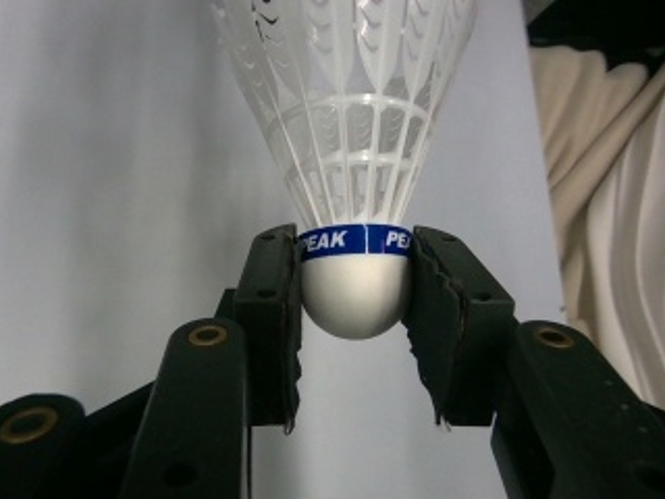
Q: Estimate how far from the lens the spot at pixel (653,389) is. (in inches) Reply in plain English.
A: That's 9.2 inches.
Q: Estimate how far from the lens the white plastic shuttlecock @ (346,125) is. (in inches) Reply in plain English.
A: That's 3.6 inches.
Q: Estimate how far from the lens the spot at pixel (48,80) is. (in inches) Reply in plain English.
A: That's 9.0 inches.
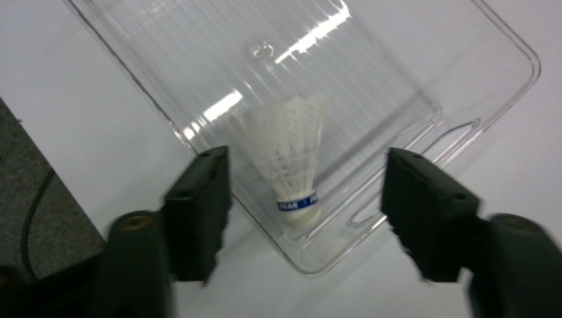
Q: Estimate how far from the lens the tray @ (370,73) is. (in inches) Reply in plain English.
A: That's 8.5 inches.
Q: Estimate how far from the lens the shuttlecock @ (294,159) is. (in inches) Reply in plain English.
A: That's 7.1 inches.
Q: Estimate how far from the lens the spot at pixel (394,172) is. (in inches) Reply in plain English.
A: That's 3.8 inches.
